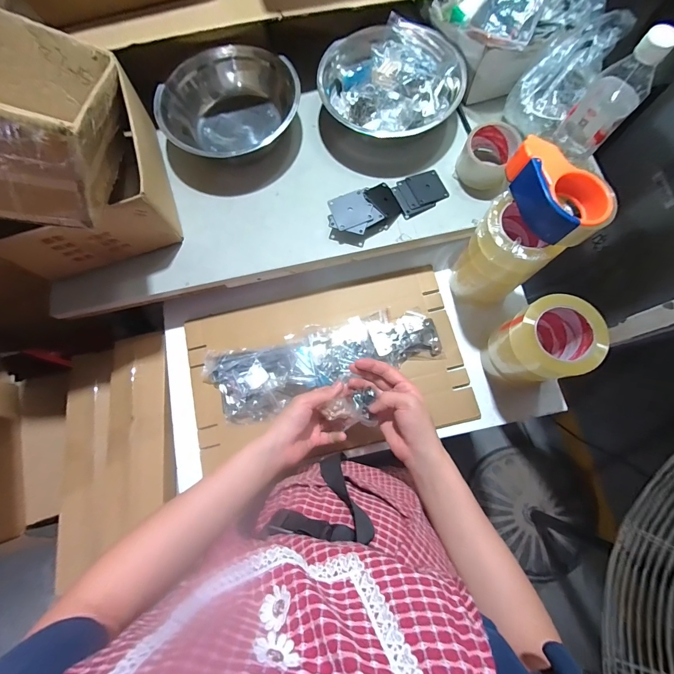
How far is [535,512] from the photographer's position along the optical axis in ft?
3.768

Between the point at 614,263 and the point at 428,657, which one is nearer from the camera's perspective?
the point at 428,657

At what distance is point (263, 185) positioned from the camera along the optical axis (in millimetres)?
603

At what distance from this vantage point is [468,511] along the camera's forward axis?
0.390 meters

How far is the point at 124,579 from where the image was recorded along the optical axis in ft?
1.047

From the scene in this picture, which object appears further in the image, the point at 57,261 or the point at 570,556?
the point at 570,556

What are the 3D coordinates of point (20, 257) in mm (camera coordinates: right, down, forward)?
(-471, -118, 485)

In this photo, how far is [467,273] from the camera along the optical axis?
575 millimetres

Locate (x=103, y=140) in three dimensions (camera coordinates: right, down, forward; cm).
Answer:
(-31.0, -26.1, 43.2)

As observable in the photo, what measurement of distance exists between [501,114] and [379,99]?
0.234 meters

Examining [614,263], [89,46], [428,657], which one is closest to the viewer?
[428,657]

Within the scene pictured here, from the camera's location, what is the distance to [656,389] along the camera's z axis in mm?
1552

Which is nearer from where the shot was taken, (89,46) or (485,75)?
(89,46)

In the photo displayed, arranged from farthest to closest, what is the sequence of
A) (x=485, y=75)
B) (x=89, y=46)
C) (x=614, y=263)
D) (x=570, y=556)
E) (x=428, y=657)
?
(x=570, y=556) → (x=614, y=263) → (x=485, y=75) → (x=89, y=46) → (x=428, y=657)

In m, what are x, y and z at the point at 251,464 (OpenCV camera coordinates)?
(-0.105, 0.158, 0.403)

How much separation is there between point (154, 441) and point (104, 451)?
0.112 m

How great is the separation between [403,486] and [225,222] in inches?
20.20

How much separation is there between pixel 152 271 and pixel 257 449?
1.228 ft

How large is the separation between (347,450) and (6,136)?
580 mm

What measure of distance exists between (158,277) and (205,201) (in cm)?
15.5

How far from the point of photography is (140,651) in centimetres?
19.2

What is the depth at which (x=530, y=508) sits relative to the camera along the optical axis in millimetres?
1156

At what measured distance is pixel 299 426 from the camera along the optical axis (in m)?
0.426
